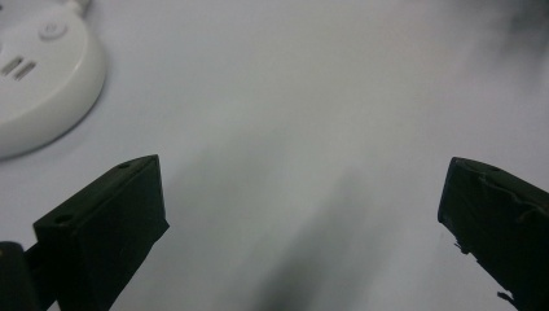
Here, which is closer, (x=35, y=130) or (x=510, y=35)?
(x=35, y=130)

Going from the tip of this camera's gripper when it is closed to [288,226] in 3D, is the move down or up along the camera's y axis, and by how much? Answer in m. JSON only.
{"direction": "down", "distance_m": 0.032}

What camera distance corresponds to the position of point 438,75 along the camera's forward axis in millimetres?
227

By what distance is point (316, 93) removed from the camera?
0.207 meters

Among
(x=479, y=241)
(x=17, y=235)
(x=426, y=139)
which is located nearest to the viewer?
(x=479, y=241)

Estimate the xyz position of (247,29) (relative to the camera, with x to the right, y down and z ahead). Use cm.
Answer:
(-2.2, -10.6, 23.5)

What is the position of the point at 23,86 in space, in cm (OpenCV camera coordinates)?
(-13.8, -3.8, 15.4)

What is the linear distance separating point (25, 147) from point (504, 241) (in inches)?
8.57

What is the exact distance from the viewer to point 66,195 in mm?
157

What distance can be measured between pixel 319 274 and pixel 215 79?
148 millimetres

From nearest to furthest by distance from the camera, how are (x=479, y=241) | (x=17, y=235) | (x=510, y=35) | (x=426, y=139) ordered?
1. (x=479, y=241)
2. (x=17, y=235)
3. (x=426, y=139)
4. (x=510, y=35)

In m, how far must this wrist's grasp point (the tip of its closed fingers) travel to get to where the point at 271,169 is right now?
0.063

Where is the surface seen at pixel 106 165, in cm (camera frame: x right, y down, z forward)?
(-10.1, 0.6, 16.7)

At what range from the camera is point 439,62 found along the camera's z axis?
0.235m

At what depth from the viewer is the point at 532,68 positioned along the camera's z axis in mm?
239

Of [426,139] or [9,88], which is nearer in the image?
[9,88]

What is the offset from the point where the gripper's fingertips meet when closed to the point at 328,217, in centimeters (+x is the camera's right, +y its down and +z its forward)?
(2.2, 2.8, 5.0)

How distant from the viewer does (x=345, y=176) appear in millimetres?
177

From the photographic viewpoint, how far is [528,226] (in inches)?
2.44

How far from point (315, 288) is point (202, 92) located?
145 mm

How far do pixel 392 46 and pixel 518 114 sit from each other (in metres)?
0.109

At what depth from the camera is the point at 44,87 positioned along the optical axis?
0.510ft

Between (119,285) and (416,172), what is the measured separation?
17.4 centimetres

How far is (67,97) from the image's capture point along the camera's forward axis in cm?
16.2

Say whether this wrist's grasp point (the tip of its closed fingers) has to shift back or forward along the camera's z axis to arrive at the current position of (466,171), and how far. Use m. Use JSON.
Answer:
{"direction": "back", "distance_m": 0.036}

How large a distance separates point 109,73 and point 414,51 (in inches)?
9.60
